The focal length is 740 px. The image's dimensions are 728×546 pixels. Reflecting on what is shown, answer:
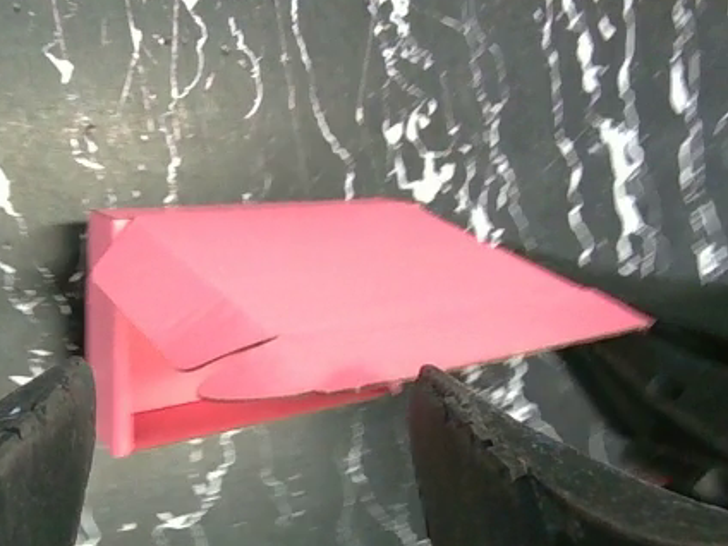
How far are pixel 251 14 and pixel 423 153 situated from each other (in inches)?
3.98

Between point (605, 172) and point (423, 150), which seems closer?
point (423, 150)

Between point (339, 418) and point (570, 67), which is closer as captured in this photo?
point (339, 418)

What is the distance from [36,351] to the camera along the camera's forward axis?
0.258 meters

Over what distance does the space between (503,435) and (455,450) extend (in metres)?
0.012

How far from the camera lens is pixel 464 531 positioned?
0.358 feet

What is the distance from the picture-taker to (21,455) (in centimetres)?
9.5

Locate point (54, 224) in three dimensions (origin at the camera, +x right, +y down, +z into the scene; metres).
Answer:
(-0.113, -0.018, 0.259)

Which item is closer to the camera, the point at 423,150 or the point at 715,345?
the point at 715,345

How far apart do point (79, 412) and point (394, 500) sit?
0.246m

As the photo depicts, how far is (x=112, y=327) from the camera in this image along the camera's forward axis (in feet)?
0.744

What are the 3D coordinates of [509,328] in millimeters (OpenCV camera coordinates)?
(39, 15, 211)

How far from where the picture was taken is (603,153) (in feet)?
1.355

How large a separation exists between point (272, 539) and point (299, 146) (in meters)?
0.169

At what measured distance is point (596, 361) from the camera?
256 millimetres

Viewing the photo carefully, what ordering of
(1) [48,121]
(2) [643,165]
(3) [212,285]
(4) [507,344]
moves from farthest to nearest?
(2) [643,165]
(1) [48,121]
(4) [507,344]
(3) [212,285]

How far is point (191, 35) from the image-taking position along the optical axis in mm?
284

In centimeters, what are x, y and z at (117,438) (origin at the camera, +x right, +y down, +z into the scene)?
(-8.1, 5.4, 23.5)

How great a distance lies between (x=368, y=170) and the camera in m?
0.333

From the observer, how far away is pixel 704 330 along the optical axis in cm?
22.5

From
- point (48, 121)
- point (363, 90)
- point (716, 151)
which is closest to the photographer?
point (48, 121)

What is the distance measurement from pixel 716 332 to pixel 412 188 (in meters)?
0.156

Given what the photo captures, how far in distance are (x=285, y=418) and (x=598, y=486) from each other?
239 mm
